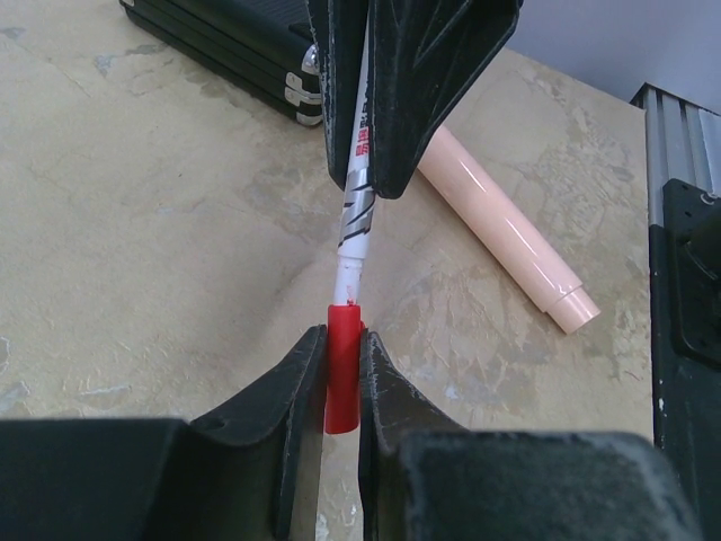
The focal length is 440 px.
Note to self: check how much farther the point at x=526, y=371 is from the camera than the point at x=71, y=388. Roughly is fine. Around 6cm
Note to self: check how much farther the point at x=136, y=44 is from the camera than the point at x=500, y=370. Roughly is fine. Around 10cm
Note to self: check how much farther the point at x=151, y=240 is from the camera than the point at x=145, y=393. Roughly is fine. Around 5cm
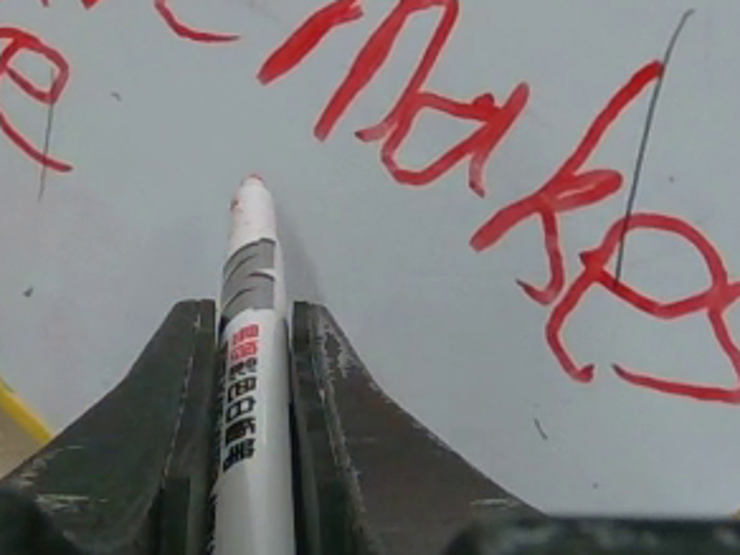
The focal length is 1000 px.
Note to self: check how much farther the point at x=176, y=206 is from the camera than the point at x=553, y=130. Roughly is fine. Around 3cm
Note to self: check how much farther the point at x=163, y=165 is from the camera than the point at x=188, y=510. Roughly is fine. Around 13cm
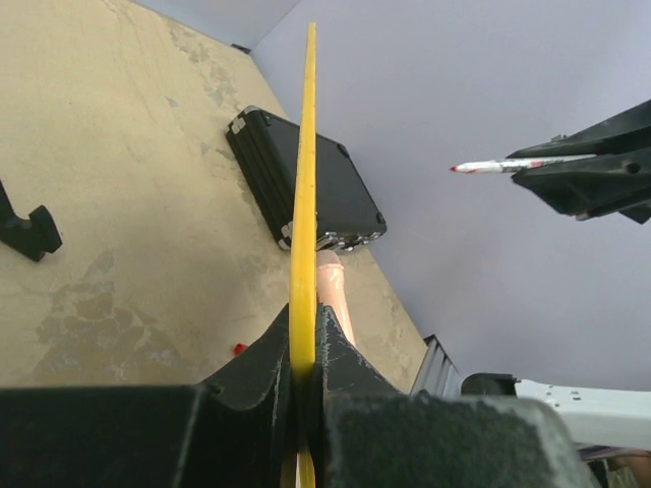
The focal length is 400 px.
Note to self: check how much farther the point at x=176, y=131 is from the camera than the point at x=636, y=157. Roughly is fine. Around 20cm
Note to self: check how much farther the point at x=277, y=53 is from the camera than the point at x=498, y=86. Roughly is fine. Around 16cm
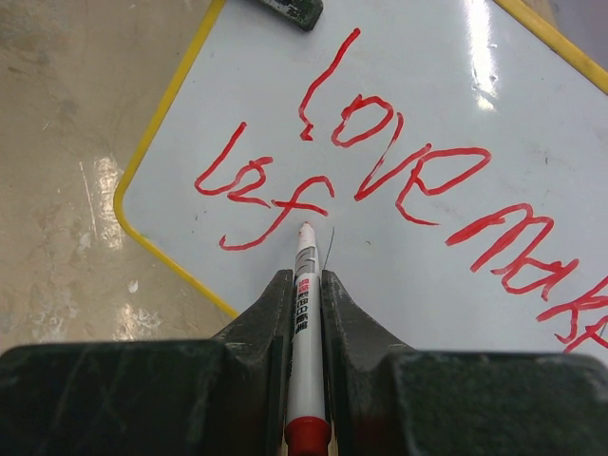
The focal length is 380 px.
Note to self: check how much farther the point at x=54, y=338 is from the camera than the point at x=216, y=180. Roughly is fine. Around 12cm
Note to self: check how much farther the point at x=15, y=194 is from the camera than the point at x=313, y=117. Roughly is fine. Around 16cm
